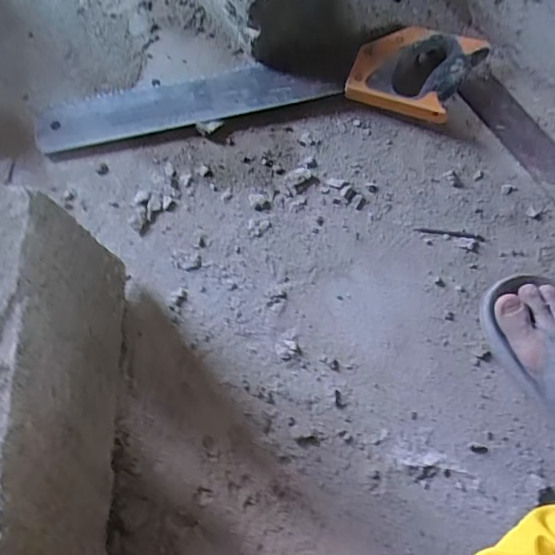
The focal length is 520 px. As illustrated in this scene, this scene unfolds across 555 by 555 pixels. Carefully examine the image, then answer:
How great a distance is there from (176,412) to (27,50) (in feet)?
1.603

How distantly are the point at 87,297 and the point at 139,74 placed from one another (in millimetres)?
328

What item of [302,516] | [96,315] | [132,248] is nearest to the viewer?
[96,315]

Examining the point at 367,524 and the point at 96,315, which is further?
the point at 367,524

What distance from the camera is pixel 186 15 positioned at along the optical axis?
661 millimetres

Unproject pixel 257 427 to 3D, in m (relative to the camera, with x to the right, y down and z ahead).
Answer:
(-0.020, 0.151, 0.529)

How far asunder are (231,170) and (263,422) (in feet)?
0.924

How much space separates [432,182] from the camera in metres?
0.591

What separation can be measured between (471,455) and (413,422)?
0.211 ft

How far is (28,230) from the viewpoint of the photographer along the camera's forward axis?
1.182 ft

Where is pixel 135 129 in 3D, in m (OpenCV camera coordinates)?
(-0.166, -0.173, 0.611)

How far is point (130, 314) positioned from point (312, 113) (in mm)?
306

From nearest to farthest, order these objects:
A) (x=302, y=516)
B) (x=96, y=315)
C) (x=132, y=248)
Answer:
1. (x=96, y=315)
2. (x=302, y=516)
3. (x=132, y=248)

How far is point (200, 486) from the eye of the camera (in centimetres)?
51.6

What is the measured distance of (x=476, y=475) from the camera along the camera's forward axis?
51.9cm

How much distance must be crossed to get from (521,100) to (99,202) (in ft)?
1.641

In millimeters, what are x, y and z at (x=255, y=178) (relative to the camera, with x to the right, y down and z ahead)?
(-25, -113, 597)

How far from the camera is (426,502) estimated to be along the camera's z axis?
513mm

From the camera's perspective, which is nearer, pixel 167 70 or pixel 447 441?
pixel 447 441

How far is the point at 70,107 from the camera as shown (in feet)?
2.057

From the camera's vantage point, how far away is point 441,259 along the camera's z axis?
0.572 metres

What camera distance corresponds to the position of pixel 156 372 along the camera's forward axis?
21.36 inches
